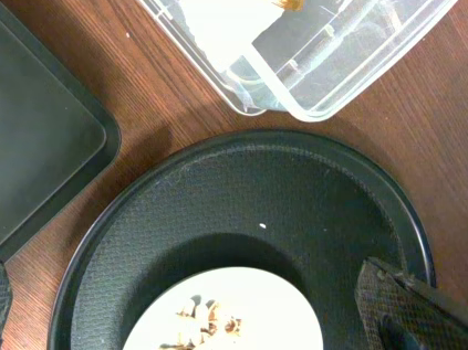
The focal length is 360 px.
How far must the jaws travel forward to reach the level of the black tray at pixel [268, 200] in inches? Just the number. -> 7.9
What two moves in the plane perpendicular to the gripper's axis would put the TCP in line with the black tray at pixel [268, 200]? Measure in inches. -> 2.9 to the right / 4.3 down
